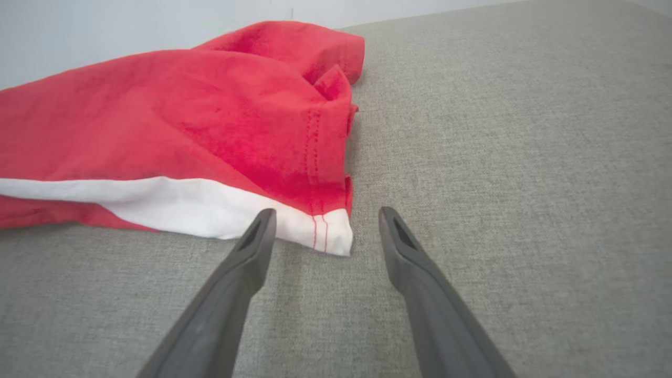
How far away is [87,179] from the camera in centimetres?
14.2

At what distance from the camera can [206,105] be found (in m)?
0.156

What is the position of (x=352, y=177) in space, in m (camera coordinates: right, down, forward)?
(0.009, -0.018, 0.150)

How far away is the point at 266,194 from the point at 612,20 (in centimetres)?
36.4

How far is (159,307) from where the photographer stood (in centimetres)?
12.8

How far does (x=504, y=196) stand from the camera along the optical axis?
12.7cm

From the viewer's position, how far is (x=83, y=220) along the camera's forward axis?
0.534 ft

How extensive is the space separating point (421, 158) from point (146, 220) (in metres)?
0.167

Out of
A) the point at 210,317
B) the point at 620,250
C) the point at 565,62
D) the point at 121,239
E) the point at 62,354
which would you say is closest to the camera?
the point at 210,317

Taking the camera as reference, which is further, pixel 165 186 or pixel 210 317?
pixel 165 186

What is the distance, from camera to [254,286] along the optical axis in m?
0.091

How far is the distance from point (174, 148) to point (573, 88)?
9.98 inches

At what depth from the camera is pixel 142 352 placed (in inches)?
4.60

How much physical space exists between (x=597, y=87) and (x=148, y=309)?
11.96 inches

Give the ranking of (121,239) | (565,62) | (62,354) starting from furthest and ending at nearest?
(565,62), (121,239), (62,354)

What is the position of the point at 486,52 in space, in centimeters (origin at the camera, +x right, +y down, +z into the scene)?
(12.8, -13.4, 21.6)

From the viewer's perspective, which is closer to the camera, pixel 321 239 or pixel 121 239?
pixel 321 239

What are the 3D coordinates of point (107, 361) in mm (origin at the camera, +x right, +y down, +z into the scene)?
(-109, 73, 117)

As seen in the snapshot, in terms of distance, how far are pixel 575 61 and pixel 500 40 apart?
0.215 feet

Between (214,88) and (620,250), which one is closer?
(620,250)

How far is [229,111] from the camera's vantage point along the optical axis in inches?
5.99

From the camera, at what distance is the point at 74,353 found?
0.401 ft
